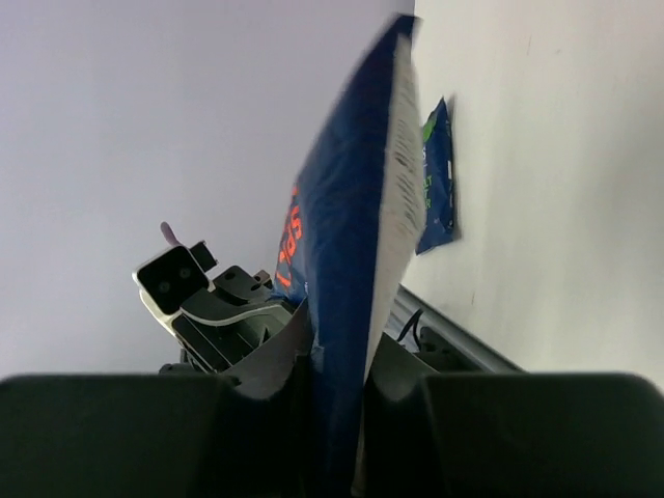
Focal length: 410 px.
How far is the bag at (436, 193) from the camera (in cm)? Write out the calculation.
Actual size ≈ 20.0 cm
Edges: (434, 246), (442, 99)
Size in pixels = √((442 - 434)² + (246 - 99)²) = 147 px
Distance from the camera = focal length × actual size / size in pixels = 410 × 20.0 / 147 = 55.8 cm
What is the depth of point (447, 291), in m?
0.56
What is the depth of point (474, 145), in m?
0.49
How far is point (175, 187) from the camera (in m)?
0.71
